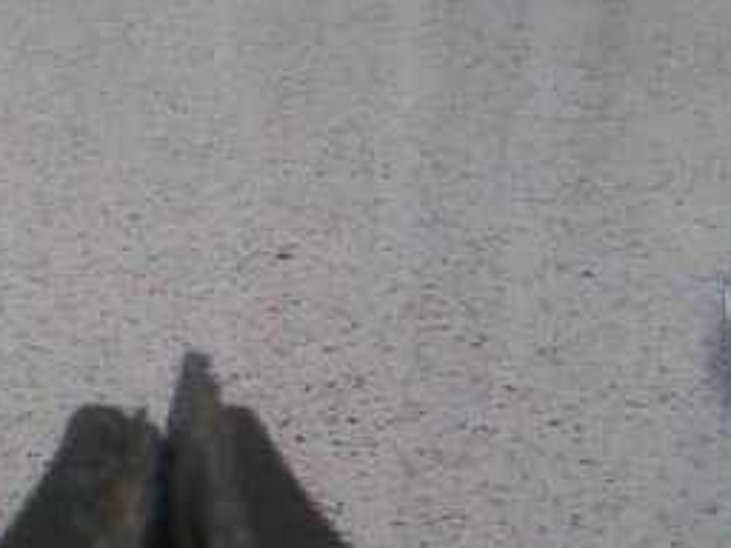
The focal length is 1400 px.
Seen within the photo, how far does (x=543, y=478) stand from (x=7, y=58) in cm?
33.1

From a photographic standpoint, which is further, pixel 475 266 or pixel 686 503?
pixel 475 266

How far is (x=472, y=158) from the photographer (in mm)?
535

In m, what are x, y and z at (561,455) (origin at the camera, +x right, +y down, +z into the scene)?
(0.051, 0.048, 0.387)

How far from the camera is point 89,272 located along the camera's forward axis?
1.470 ft

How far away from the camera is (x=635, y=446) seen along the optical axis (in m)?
0.393

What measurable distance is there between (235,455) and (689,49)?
560 mm

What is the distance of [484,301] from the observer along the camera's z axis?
45.0 centimetres

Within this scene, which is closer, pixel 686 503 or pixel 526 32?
pixel 686 503

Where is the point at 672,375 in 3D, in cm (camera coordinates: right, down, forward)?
(8.7, 2.9, 42.3)

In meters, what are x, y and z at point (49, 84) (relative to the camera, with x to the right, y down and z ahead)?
(-0.132, -0.080, 0.575)

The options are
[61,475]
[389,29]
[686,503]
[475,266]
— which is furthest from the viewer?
[389,29]

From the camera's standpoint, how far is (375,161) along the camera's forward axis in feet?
1.734

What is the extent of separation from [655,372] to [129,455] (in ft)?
1.086

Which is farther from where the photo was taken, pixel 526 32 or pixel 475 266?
pixel 526 32

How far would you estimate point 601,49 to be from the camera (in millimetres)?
632

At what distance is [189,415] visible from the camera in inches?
4.76

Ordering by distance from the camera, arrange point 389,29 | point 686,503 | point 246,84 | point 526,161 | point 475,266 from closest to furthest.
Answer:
point 686,503
point 475,266
point 526,161
point 246,84
point 389,29

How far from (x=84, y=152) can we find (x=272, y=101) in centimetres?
8.7

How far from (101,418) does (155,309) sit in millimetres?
321

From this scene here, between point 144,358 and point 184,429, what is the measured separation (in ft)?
0.971

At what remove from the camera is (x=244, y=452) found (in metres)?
0.110

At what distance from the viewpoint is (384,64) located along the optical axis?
0.609 meters
